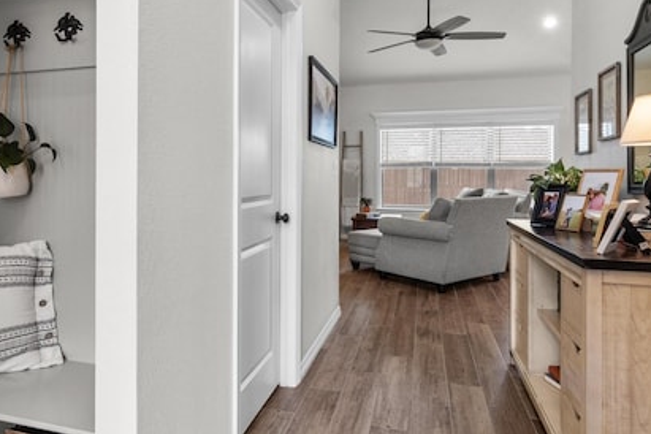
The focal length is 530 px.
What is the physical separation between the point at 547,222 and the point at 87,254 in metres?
2.21

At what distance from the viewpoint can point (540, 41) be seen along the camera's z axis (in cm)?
714

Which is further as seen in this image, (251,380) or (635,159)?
(635,159)

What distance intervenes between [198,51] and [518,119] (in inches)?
304

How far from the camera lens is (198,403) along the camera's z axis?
149 centimetres

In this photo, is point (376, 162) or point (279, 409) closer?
point (279, 409)

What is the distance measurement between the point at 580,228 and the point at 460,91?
20.9 ft

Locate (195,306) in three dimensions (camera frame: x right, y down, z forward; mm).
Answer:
(-369, 253, 1458)

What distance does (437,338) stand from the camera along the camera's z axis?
11.9ft

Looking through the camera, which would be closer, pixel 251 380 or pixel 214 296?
pixel 214 296

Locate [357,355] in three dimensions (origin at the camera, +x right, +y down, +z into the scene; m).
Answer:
(0.18, 0.83, 3.20)

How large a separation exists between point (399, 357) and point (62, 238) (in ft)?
7.04

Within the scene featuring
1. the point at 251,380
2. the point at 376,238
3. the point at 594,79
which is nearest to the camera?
the point at 251,380

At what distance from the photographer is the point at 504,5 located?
6.19m

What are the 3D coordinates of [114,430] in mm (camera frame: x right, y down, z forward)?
(-475, 479, 1142)

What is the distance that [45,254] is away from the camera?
5.43 ft

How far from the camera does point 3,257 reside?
1558mm

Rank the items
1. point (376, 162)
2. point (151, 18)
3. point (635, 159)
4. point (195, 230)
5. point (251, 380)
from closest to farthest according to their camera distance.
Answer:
point (151, 18) → point (195, 230) → point (251, 380) → point (635, 159) → point (376, 162)

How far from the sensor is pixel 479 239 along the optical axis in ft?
17.5

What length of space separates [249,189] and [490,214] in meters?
3.66

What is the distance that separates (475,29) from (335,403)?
562cm

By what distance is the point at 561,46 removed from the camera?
728cm

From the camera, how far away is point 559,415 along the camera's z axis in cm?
217
